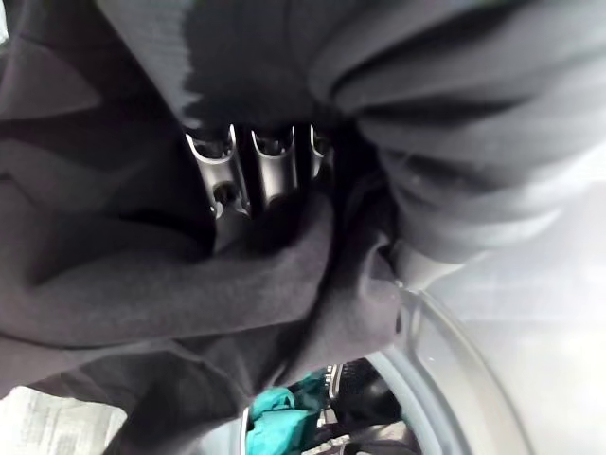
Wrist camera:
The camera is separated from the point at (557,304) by 7.4 inches.
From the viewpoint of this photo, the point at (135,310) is 4.0 inches away.
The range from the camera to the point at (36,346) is 4.4 inches.
